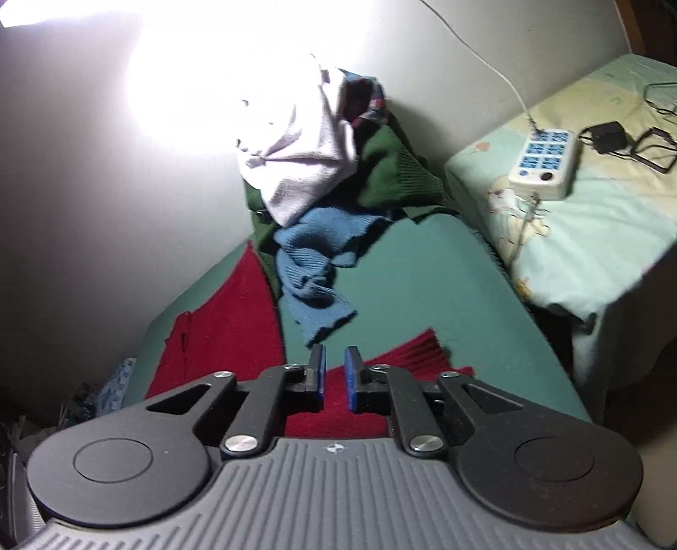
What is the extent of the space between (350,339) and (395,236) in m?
0.132

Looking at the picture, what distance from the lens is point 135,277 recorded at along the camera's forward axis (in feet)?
2.346

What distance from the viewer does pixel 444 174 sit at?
2.072 feet

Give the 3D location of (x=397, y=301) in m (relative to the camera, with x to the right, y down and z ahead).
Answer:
(0.058, 0.024, 0.296)

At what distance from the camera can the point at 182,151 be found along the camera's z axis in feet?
1.838

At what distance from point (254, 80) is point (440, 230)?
0.449m

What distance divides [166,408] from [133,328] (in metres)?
0.943

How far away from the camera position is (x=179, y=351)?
49.8 cm

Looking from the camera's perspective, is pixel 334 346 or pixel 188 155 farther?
pixel 188 155

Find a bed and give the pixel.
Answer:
[593,237]

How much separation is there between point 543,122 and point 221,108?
2.166 ft

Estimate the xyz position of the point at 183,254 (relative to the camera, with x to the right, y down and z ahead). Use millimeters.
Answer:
(-366, -51, 699)

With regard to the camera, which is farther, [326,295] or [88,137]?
[88,137]

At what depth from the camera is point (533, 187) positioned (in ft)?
1.311

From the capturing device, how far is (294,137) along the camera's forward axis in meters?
0.355

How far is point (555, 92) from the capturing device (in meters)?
0.541

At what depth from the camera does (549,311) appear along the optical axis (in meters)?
0.330

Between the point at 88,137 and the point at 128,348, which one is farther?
the point at 128,348
